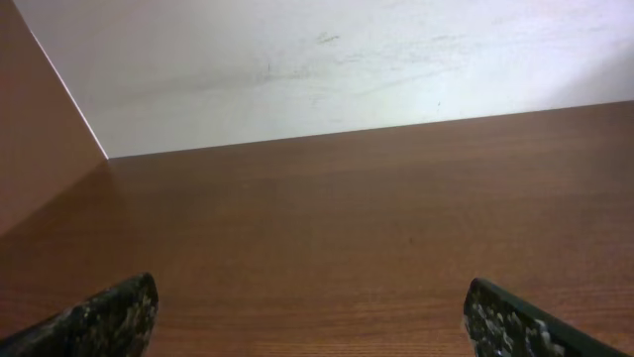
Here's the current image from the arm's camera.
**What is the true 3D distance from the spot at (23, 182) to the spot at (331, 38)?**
around 56.1 centimetres

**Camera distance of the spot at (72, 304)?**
around 34.3 centimetres

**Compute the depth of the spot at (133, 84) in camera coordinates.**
around 61.1 centimetres

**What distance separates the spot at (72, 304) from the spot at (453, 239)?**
around 41.2 centimetres

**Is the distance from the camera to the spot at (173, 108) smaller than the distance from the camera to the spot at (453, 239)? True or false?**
false

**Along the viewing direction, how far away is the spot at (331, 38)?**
around 53.9 centimetres

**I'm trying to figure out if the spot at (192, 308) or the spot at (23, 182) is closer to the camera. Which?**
the spot at (192, 308)

